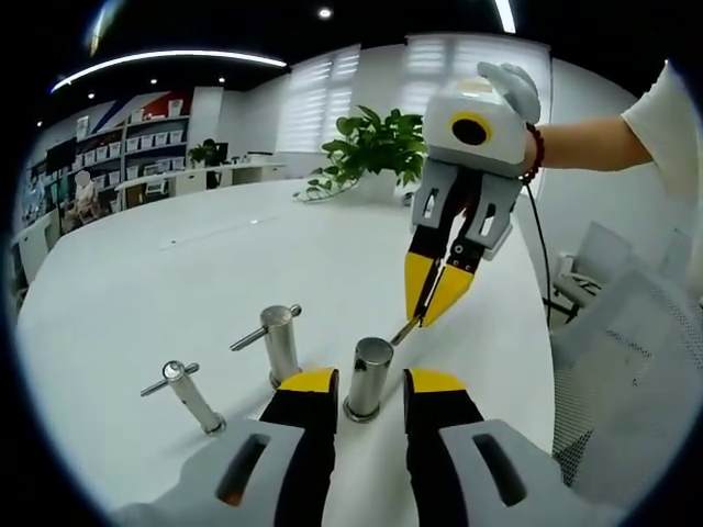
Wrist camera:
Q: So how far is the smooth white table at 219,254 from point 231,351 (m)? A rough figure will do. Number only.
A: 0.21
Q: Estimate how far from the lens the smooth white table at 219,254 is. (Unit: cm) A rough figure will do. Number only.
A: 31
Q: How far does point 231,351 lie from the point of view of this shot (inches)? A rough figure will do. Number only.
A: 6
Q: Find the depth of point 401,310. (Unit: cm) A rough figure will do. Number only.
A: 26
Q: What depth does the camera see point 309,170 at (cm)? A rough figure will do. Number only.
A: 327
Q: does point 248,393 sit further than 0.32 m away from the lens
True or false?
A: False.
